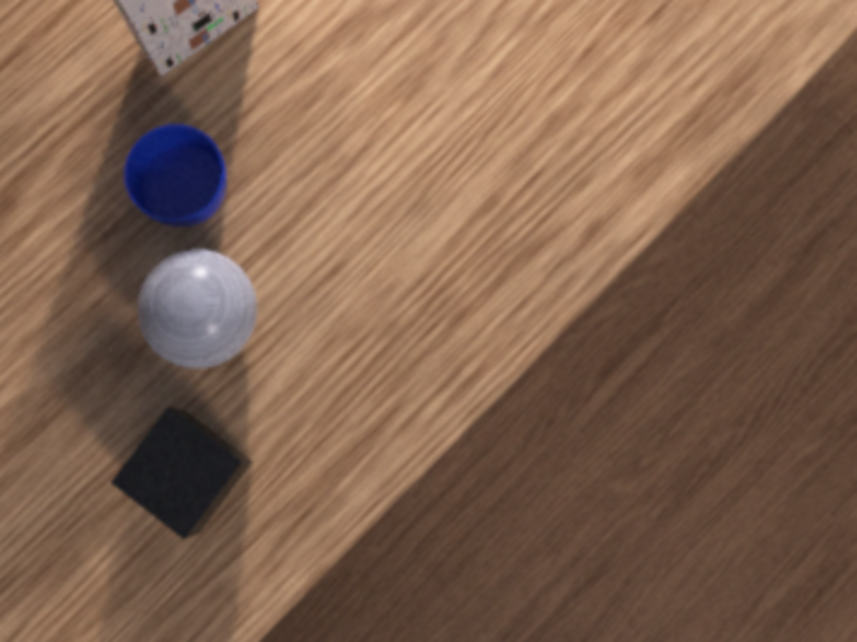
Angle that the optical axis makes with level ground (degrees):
82
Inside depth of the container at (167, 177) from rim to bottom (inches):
1.1
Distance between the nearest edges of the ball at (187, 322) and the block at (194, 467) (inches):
0.9
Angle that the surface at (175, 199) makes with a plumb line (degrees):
90
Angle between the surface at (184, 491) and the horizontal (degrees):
0
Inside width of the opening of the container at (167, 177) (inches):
2.2
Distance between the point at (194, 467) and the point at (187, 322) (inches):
3.0
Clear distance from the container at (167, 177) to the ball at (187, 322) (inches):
0.8
